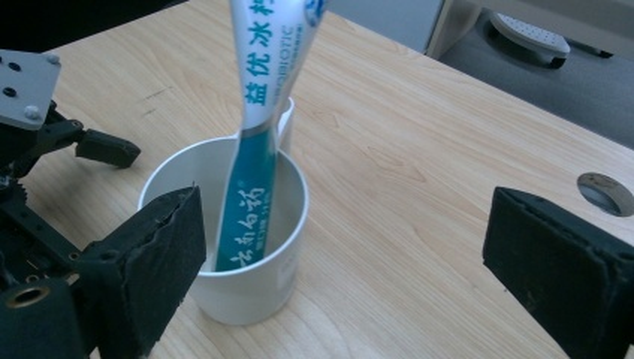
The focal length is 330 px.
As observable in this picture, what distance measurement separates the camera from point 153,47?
1.271 ft

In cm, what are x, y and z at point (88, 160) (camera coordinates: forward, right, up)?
(28.0, -19.7, 1.6)

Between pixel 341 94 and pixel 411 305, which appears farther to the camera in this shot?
pixel 341 94

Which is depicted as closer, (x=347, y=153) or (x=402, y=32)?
(x=347, y=153)

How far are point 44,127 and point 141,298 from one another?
0.22m

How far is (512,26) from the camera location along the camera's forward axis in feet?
5.12

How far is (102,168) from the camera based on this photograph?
276 millimetres

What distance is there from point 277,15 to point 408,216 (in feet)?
0.65

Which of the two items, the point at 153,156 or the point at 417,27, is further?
the point at 417,27

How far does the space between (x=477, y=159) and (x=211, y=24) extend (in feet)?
1.21

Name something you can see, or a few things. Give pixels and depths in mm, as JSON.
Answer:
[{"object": "tube", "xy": [257, 157], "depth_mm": 137}, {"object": "cup", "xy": [247, 287], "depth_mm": 152}]

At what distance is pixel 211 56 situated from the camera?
15.13 inches

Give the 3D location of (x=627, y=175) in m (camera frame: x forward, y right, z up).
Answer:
(0.312, 0.300, 0.003)

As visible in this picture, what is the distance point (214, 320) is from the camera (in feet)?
0.67

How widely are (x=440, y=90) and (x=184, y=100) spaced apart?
282 mm

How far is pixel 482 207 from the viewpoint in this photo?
0.906ft

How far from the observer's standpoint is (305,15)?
0.12m

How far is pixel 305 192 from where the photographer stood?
0.508ft
